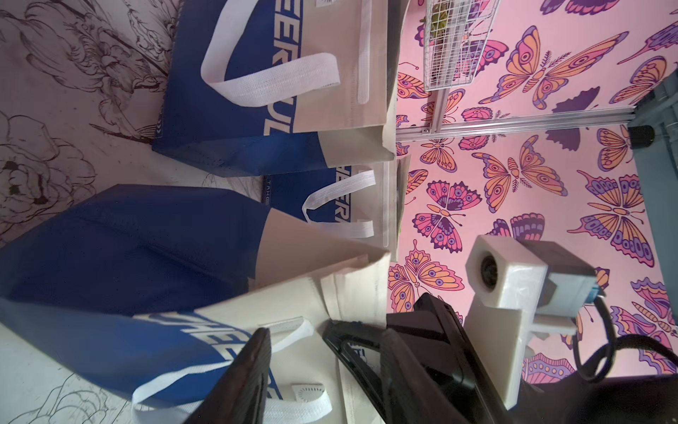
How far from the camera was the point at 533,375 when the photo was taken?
0.628 metres

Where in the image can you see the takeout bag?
(146, 256)

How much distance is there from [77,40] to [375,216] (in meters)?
0.413

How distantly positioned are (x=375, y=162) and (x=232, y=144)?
6.06 inches

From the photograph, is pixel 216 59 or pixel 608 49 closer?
pixel 216 59

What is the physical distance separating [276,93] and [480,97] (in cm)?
72.9

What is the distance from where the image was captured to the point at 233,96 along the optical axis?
8.99 inches

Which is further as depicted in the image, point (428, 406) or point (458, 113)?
point (458, 113)

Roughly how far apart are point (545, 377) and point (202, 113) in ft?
3.095

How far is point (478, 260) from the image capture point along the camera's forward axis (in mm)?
145

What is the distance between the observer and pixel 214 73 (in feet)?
0.791

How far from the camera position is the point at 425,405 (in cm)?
6.2

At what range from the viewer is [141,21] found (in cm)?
27.1

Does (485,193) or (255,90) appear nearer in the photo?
(255,90)

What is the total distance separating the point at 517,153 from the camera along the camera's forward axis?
30.45 inches

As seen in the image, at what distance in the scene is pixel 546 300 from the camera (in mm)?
121

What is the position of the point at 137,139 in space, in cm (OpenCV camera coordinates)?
(-21.3, -7.2, 26.7)

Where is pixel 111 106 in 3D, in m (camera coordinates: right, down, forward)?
(-0.221, -0.097, 0.243)
